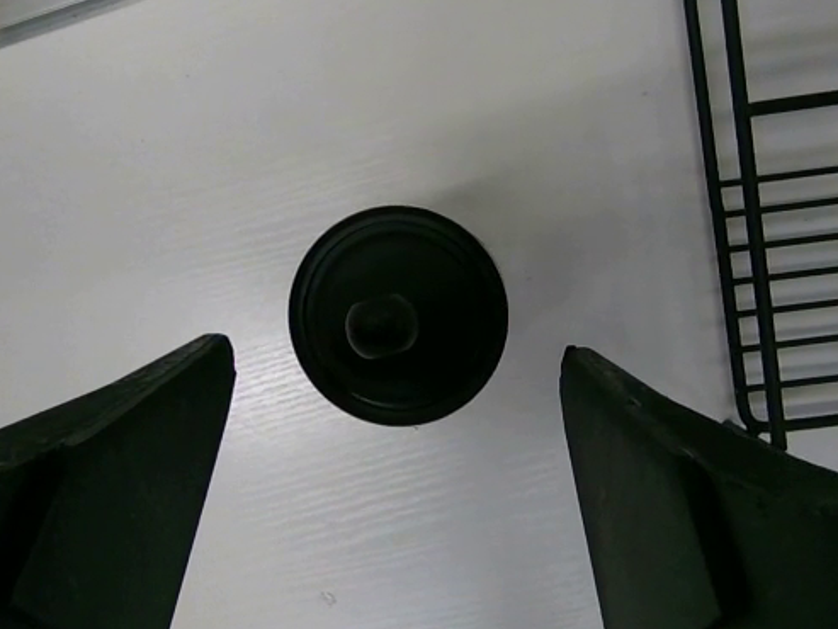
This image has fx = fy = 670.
Input: Along the gripper's axis, how far is the rack near (769, 386) ahead of the jaws?
A: 81 mm B: 42 mm
Output: B
Input: How big is the sideways gap from the hand to the rack near (769, 386), and which way?
A: 132 mm left B: 132 mm right
Output: B
